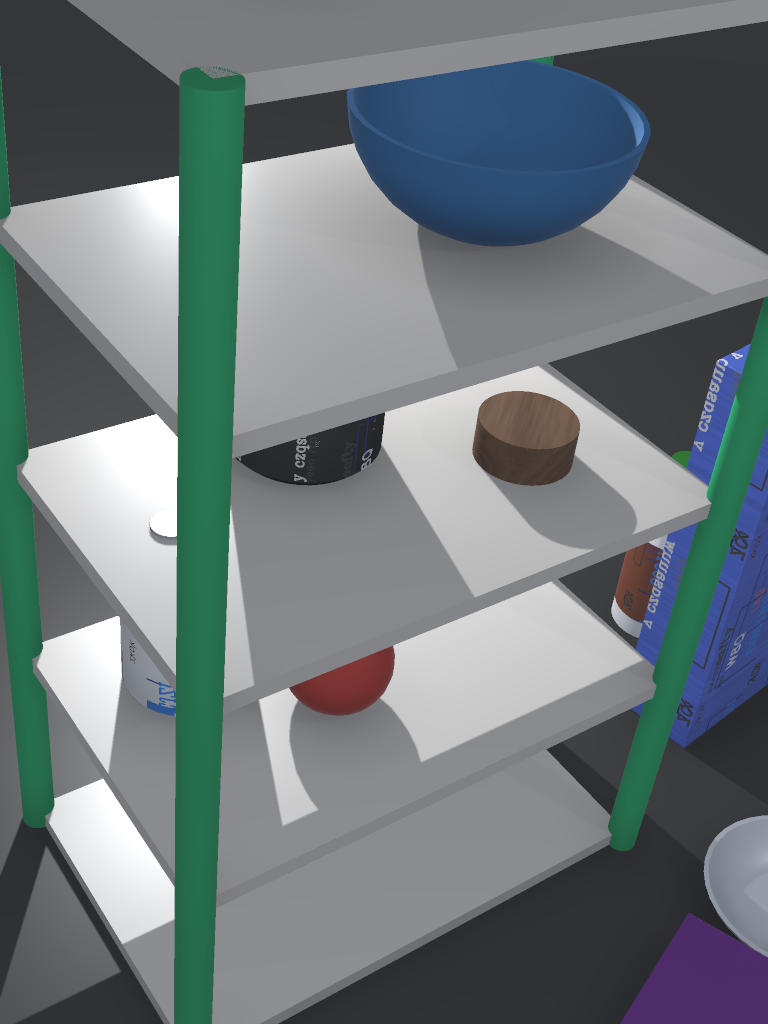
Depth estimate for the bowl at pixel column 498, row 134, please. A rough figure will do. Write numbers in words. Seven hundred six millimetres.
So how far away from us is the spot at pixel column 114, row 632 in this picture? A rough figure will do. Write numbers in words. Eight hundred fifteen millimetres.
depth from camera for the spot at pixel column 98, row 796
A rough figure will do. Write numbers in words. Eight hundred ninety millimetres.
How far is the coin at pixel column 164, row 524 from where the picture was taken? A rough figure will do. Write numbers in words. Six hundred seventy-nine millimetres.
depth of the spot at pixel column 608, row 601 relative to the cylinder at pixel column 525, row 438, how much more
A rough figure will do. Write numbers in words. Three hundred seventy-six millimetres.
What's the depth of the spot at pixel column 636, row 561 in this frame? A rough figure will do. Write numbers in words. One thousand forty-three millimetres.
